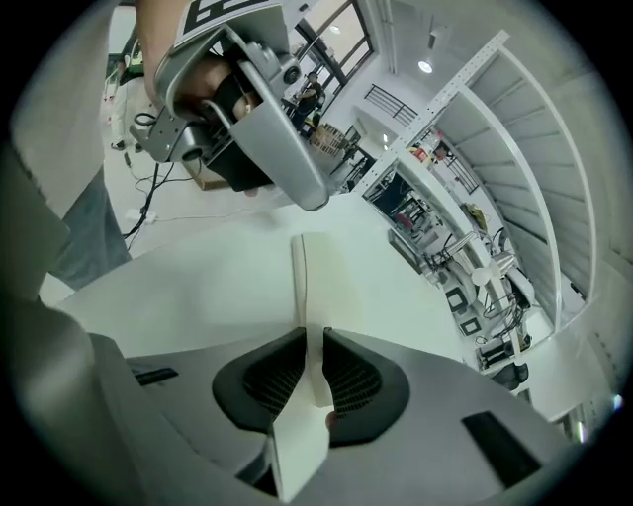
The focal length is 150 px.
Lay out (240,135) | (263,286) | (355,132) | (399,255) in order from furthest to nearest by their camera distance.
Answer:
1. (355,132)
2. (399,255)
3. (263,286)
4. (240,135)

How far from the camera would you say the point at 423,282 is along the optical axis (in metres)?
0.412

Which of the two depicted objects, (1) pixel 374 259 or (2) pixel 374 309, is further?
(1) pixel 374 259

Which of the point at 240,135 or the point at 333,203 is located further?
the point at 333,203

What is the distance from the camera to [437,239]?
3599 mm

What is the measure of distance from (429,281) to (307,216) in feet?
1.631

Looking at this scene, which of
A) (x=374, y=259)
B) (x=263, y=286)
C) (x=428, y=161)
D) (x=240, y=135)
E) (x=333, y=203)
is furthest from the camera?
(x=428, y=161)

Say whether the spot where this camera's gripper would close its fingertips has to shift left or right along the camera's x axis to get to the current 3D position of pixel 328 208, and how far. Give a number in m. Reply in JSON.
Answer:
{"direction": "right", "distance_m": 0.033}

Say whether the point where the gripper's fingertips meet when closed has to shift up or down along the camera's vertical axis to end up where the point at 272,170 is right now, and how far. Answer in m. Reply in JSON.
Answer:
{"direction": "up", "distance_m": 0.103}

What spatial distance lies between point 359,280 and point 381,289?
54 millimetres

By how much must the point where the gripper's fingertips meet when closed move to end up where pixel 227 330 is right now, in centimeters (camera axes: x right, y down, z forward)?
(-5.5, 0.2, -1.8)

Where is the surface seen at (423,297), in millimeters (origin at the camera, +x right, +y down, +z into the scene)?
(280, 119, 333)

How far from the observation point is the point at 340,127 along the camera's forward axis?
4822 mm

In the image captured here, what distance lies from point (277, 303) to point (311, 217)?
0.527 feet

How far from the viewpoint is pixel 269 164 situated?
0.259 ft

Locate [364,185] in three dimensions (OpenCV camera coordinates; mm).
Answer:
(209, -296, 607)

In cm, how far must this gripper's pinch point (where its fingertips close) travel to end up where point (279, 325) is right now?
2.6

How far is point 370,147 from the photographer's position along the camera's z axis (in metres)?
4.844

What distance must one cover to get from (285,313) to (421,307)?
12.89 inches

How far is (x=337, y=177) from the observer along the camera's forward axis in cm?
290.0

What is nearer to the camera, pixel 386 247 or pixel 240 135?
pixel 240 135

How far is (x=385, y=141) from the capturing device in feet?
14.581

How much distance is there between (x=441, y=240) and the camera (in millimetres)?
3539

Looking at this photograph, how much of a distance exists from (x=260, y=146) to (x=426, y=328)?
0.387 meters

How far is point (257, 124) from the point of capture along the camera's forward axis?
61 millimetres

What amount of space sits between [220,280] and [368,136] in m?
6.727

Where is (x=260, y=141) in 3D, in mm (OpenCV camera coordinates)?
(-31, -61, 68)
